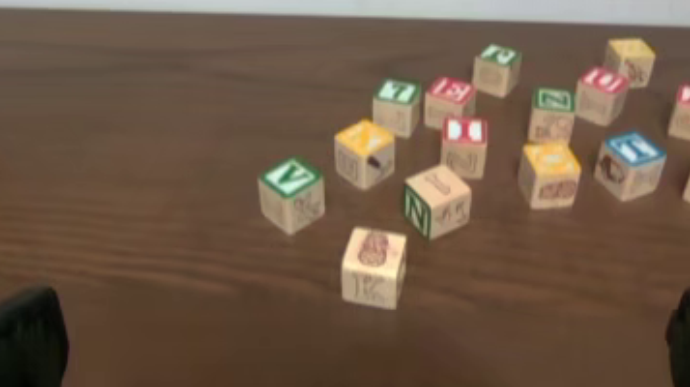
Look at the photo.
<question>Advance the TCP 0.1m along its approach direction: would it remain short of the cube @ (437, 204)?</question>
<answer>yes</answer>
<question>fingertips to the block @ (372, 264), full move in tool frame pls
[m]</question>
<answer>Using the gripper's own axes, the move from the fingertips to the block @ (372, 264) is 0.006m to the right, 0.151m down and 0.189m forward.</answer>
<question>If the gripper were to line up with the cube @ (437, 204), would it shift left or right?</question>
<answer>Right, no doubt.</answer>
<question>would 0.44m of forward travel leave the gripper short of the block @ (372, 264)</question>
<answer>no</answer>
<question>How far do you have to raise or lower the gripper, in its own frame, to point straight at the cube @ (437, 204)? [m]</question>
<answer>The TCP, moving up or down in the tool frame to center on the cube @ (437, 204), needs to go 0.144m down.</answer>
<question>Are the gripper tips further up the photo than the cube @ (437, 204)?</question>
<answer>No.</answer>
